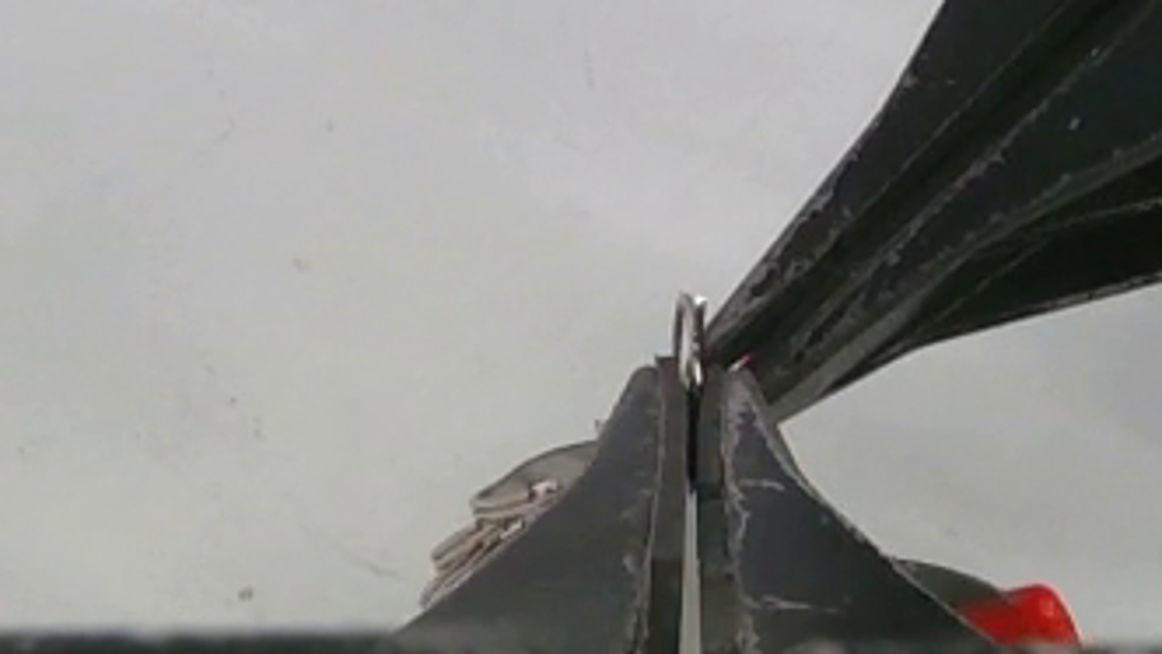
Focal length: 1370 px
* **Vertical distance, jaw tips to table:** 229 mm.
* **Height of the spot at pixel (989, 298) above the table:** 222 mm.
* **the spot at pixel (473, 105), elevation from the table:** 0 mm.
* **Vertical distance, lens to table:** 342 mm.
